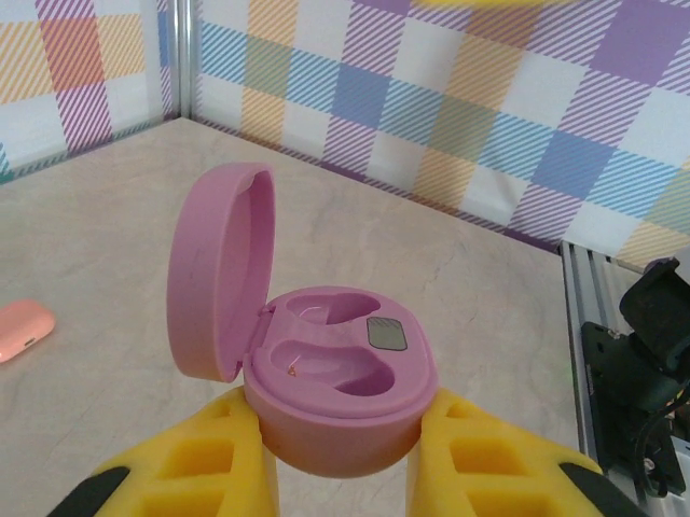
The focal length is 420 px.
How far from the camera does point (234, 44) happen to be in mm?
739

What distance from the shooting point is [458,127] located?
675mm

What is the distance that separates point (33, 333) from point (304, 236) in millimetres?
312

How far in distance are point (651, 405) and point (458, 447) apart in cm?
45.8

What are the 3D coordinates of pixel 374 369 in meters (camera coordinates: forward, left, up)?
(0.085, -0.007, -0.022)

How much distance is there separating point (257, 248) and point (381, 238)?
1.608ft

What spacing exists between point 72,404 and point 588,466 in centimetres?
36.5

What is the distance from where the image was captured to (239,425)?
0.234ft

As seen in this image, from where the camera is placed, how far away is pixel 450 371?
0.43m

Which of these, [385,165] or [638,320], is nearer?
[638,320]

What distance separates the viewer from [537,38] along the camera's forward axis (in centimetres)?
57.7

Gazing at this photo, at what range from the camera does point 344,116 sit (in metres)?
0.73

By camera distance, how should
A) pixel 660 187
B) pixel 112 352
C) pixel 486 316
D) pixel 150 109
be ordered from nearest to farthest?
pixel 112 352
pixel 486 316
pixel 660 187
pixel 150 109

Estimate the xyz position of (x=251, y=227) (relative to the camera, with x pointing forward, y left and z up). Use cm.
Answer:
(10.9, 2.2, 0.8)

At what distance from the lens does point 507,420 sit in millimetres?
391

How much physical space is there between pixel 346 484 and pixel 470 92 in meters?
0.57

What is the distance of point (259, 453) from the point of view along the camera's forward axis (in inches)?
2.54

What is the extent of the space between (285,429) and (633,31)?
2.252ft

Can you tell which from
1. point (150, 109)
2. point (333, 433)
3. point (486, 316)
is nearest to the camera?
point (333, 433)

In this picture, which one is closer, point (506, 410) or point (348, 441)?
point (348, 441)

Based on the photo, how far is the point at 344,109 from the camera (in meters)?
0.73

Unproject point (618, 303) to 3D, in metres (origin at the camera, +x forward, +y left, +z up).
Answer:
(0.583, -0.389, -0.060)

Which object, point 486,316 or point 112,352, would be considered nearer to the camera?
point 112,352
